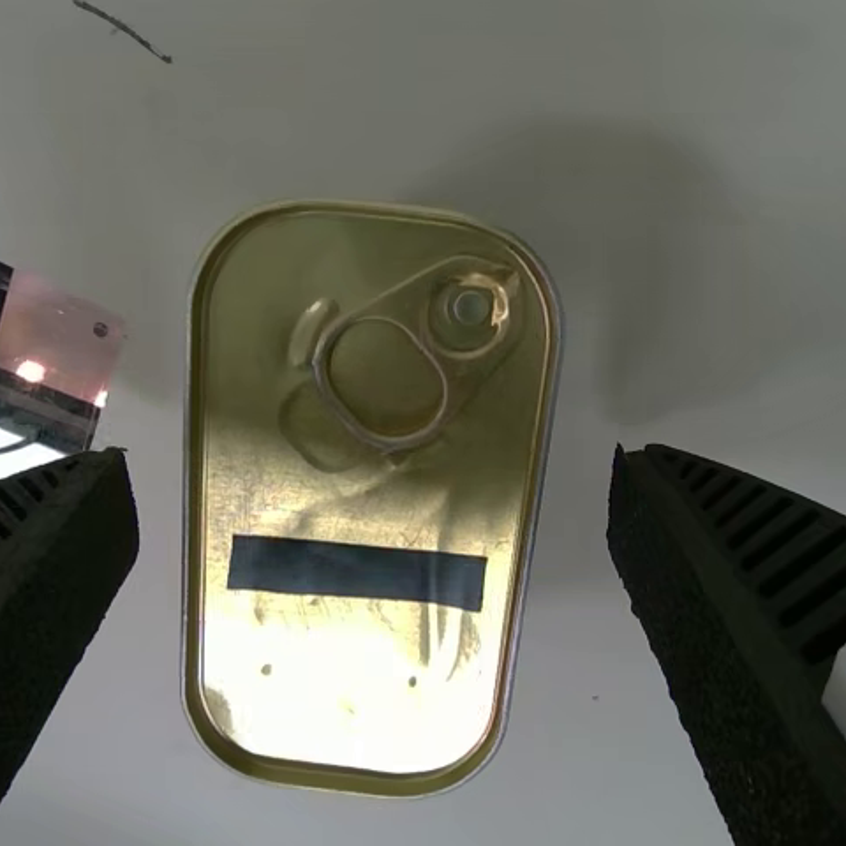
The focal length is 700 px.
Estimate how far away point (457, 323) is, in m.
0.104
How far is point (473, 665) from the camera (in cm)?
11.8
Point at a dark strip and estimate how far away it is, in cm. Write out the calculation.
Position in the image: (355, 571)
Edges: (230, 561), (483, 583)
Apparent span = √((483 - 230)² + (583 - 561)²) = 254 px
Real span ≈ 4.2 cm
Depth = focal length × real span / apparent span = 700 × 4.2 / 254 = 11.6 cm
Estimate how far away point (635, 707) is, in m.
0.175
